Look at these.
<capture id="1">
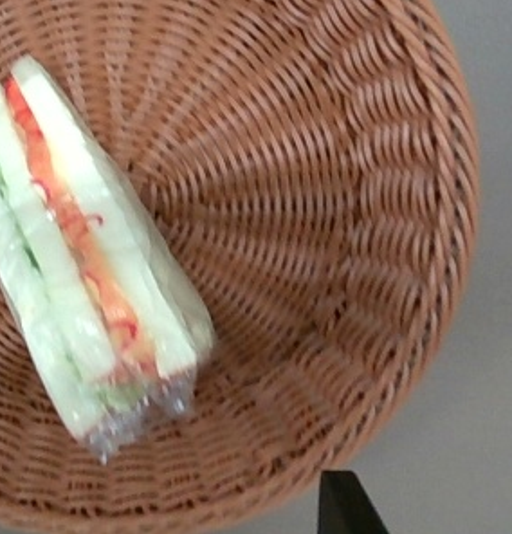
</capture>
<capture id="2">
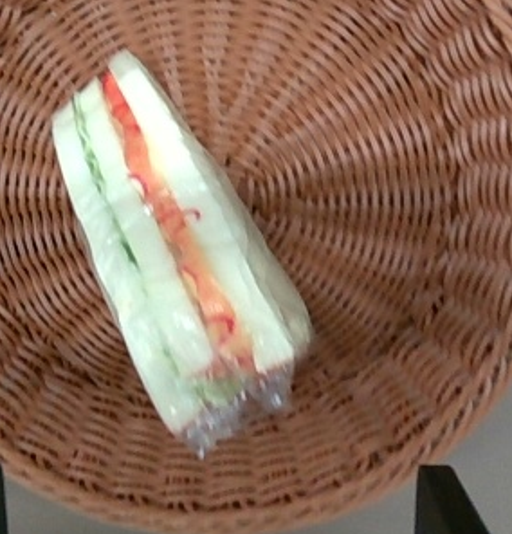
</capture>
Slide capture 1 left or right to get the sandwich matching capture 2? Right.
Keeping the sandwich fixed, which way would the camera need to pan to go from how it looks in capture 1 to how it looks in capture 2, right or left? Left.
